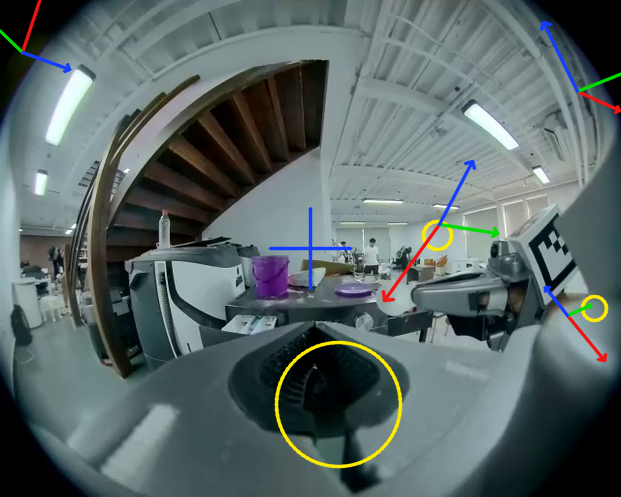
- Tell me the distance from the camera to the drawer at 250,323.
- Approximately 0.4 m
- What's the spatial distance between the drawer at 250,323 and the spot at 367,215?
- Approximately 4.5 m
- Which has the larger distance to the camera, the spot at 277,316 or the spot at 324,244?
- The spot at 324,244
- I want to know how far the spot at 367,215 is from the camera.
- Approximately 4.3 m
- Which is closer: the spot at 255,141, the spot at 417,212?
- The spot at 255,141
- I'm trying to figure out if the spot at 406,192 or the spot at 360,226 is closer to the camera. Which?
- The spot at 406,192
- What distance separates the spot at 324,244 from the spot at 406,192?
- Approximately 3.2 m
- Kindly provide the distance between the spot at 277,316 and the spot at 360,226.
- Approximately 4.6 m
